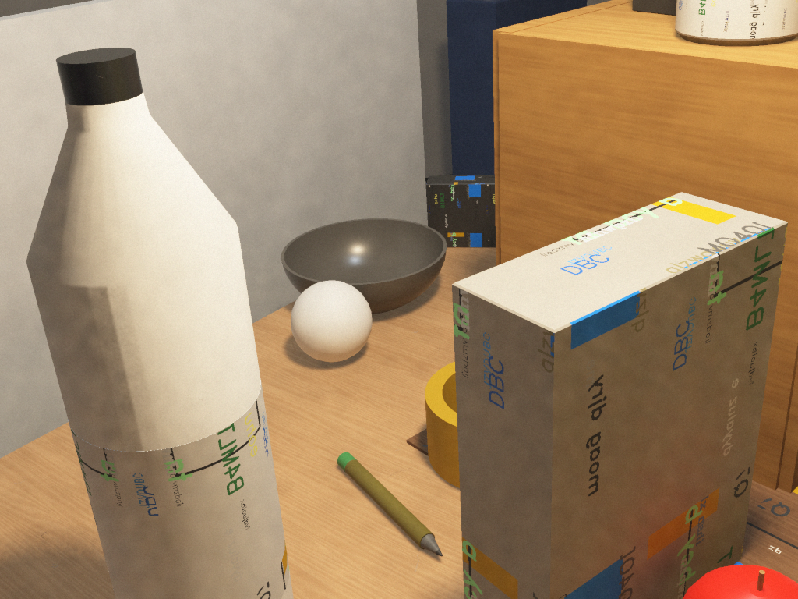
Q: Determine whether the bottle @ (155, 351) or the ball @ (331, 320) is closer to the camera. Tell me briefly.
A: Closer: the bottle
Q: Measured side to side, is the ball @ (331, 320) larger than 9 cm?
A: no
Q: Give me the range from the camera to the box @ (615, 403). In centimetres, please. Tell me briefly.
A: Close to 38.4 cm.
